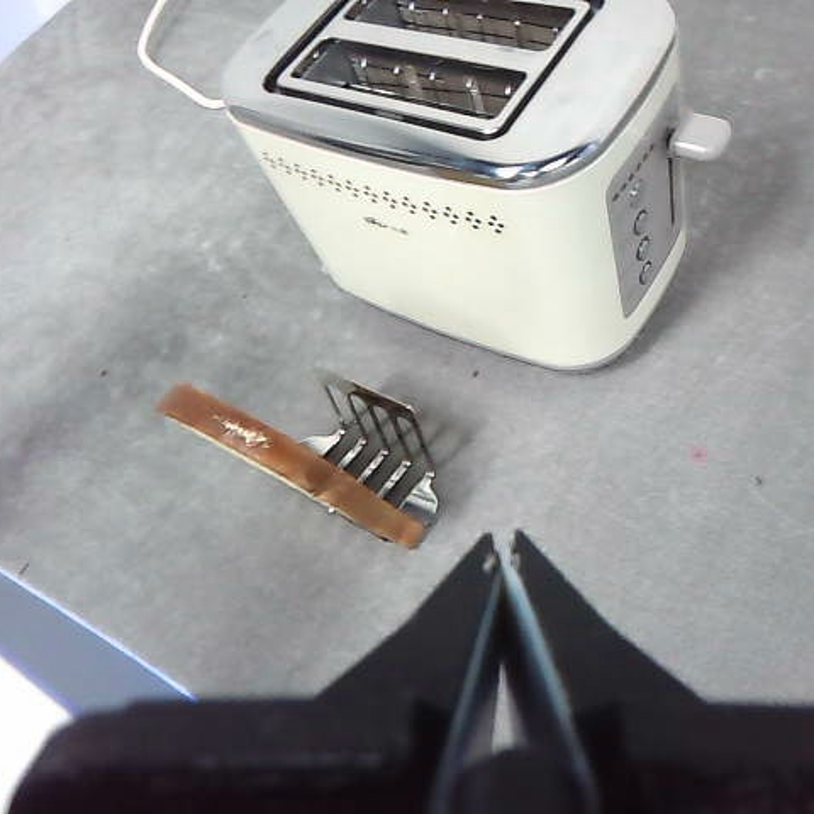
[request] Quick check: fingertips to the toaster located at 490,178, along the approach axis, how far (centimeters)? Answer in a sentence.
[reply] Only counting the approach direction, the toaster located at 490,178 is forward of the fingertip plane by 26.4 centimeters.
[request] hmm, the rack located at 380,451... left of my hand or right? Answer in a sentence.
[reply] To line up with the rack located at 380,451, the gripper must shift left.
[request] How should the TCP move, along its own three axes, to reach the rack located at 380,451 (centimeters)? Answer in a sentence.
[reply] It's 8.0 centimeters left, 13.5 centimeters down and 34.5 centimeters forward in the gripper's frame.
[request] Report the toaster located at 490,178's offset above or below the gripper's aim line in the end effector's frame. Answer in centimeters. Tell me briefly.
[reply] Move the gripper 4.1 centimeters up.
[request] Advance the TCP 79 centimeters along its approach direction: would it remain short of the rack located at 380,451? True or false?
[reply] false
